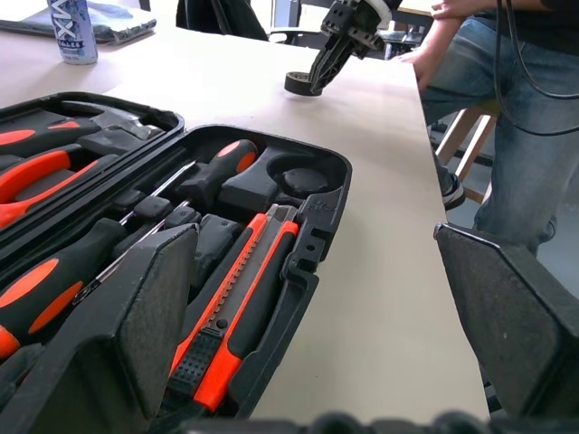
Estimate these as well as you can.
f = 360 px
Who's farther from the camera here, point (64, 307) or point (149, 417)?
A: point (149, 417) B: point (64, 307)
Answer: B
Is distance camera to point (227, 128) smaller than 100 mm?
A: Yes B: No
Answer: B
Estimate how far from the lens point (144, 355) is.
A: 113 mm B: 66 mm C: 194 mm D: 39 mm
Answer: B
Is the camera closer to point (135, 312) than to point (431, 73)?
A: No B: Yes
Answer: B
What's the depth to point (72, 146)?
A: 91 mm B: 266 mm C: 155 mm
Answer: B
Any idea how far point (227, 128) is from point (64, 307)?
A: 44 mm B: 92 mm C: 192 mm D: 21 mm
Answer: C
